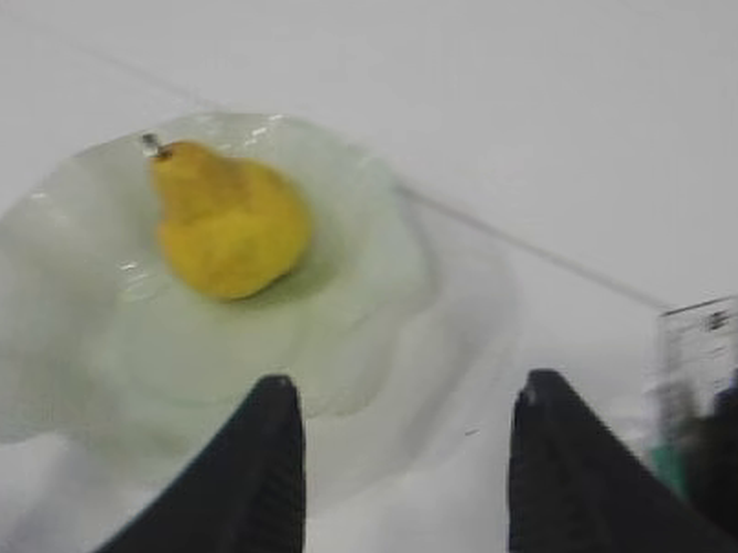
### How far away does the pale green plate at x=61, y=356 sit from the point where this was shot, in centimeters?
44.9

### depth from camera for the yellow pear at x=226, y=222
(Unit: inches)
16.8

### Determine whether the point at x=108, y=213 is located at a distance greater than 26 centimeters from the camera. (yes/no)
Yes.

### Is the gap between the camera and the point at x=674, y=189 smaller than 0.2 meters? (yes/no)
No.

